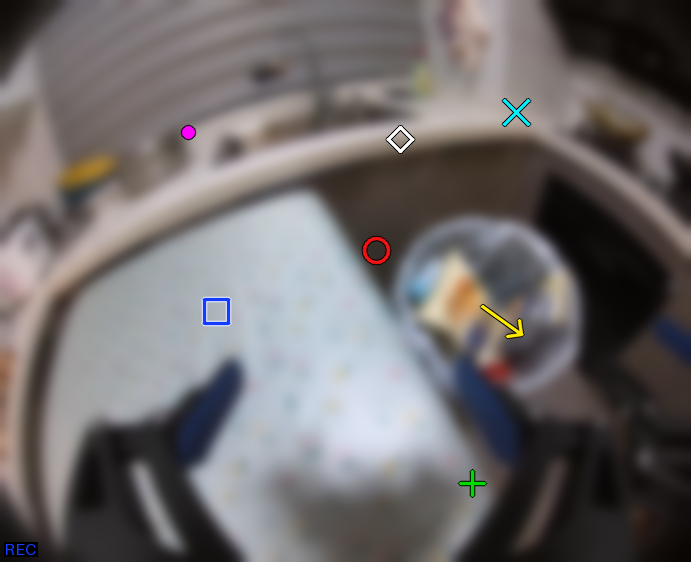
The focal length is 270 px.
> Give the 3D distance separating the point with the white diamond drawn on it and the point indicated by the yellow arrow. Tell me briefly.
Approximately 45.8 cm.
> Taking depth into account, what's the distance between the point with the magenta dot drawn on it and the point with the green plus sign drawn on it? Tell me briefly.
Best guess: 117.5 cm.
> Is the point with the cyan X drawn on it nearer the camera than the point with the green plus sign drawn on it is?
No.
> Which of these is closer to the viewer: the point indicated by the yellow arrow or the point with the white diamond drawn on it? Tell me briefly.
The point indicated by the yellow arrow is in front.
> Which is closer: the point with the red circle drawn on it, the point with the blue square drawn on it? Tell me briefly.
The point with the blue square drawn on it is closer to the camera.
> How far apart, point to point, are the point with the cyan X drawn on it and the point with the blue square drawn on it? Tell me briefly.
Somewhere around 109.6 cm.
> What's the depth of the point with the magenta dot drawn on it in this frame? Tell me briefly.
Around 75.9 cm.
